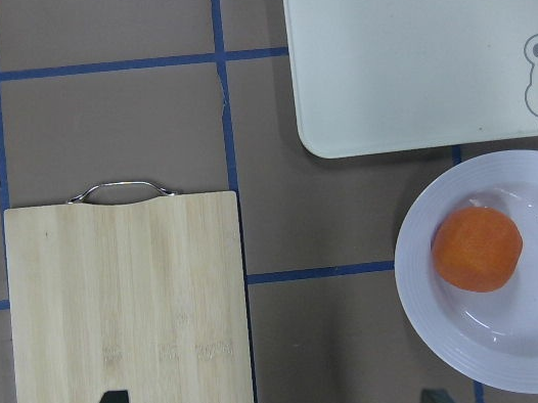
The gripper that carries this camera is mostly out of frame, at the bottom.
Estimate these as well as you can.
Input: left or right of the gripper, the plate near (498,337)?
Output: right
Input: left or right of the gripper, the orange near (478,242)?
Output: right
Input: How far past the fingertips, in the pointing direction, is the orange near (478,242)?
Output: 30.6 cm
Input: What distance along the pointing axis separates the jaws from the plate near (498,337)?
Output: 33.9 cm
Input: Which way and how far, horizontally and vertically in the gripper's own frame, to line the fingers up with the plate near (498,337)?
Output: 26.8 cm right / 9.3 cm down
